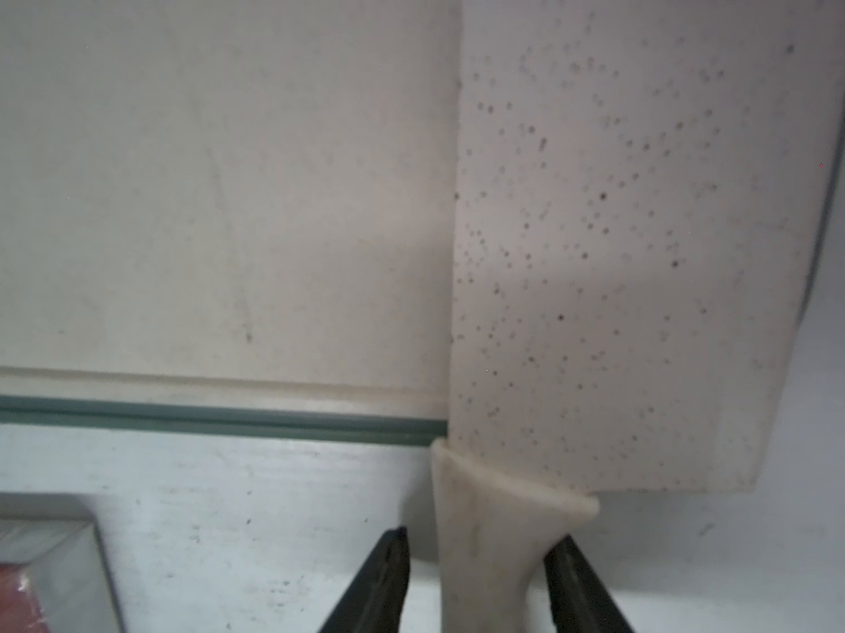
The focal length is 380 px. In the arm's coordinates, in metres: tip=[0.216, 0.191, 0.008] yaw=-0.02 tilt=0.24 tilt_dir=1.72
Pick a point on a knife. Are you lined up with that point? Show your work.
Knife: at (615, 233)
Going straight down, the gripper lands at: (466, 552)
Gap right in the picture ≈ 0.028 m
Gap up in the picture ≈ 0.073 m
Picture right, in the arm's axes = (cos(yaw), sin(yaw)) = (cos(-0.02), sin(-0.02)) = (1.000, -0.020)
Picture up, in the arm's axes = (-sin(yaw), cos(yaw)) = (0.020, 1.000)
Move = gap right * picture right + gap up * picture up = 0.028 * (1.000, -0.020) + 0.073 * (0.020, 1.000) = (0.029, 0.072) m
Goal = tip + move = (0.216, 0.191) + (0.029, 0.072) = (0.245, 0.263) m
Length of the move = sqrt(0.029^2 + 0.072^2) = 0.078 m
Lined up (within 0.02 m)? 0.078 >= 0.02, so no
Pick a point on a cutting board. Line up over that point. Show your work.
Cutting board: at (158, 205)
Going straight down, the gripper lands at: (466, 552)
Gap right in the picture ≈ -0.065 m
Gap up in the picture ≈ 0.077 m
Picture right, in the arm's axes = (cos(yaw), sin(yaw)) = (cos(-0.02), sin(-0.02)) = (1.000, -0.020)
Picture up, in the arm's axes = (-sin(yaw), cos(yaw)) = (0.020, 1.000)
Move = gap right * picture right + gap up * picture up = -0.065 * (1.000, -0.020) + 0.077 * (0.020, 1.000) = (-0.063, 0.078) m
Goal = tip + move = (0.216, 0.191) + (-0.063, 0.078) = (0.153, 0.269) m
Length of the move = sqrt((-0.063)^2 + 0.078^2) = 0.100 m
Already lined up (within 0.02 m)? 0.100 >= 0.02, so no
